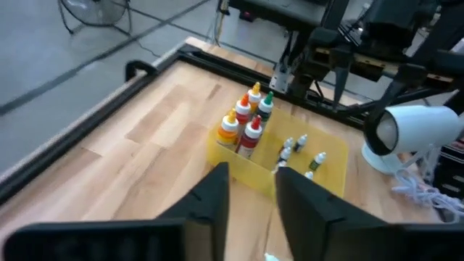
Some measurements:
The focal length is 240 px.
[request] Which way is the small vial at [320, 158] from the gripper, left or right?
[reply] right
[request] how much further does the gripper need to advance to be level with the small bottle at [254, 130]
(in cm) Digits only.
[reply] 28.7
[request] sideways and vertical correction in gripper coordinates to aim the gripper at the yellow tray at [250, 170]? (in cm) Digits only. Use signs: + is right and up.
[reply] (1.7, -14.5)
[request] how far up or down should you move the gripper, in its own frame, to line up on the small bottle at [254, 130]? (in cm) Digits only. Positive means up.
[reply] -7.9
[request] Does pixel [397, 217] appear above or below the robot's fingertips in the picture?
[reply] below
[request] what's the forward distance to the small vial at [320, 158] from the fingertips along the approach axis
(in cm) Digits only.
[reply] 34.6
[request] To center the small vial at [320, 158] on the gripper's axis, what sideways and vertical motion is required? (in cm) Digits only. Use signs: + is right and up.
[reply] (16.8, -16.2)
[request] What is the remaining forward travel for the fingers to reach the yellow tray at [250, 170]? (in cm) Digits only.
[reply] 26.4
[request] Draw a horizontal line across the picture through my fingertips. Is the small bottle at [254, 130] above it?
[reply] yes
